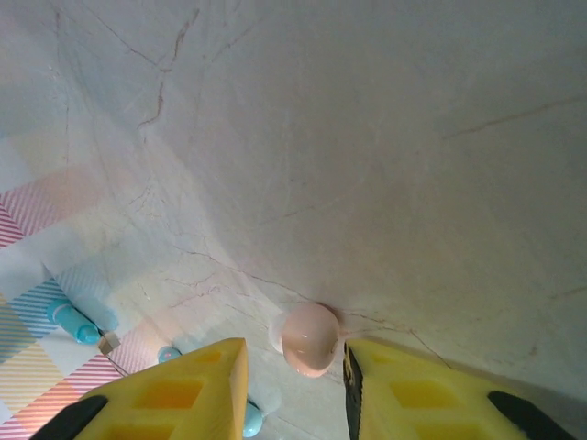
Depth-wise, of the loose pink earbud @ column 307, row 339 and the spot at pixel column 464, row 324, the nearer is the spot at pixel column 464, row 324.
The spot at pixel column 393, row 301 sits 7.9 cm from the camera.
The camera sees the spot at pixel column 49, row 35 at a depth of 13.0 cm.
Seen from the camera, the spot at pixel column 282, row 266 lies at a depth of 10.2 cm.
